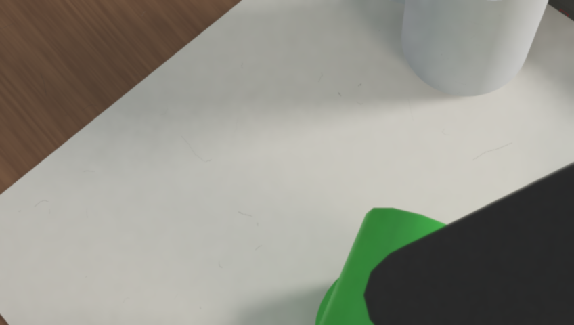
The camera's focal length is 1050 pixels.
**Question:** nearer the camera? point (63, 27) or point (422, 248)
**Answer:** Point (422, 248)

**Question:** Estimate depth: point (117, 261).
**Answer:** 53.3 cm

**Question:** From the camera's point of view, is point (407, 268) or point (400, 17) farther away?
**Answer:** Point (400, 17)

**Question:** What's the depth to point (516, 70)?
**Answer:** 54.9 cm

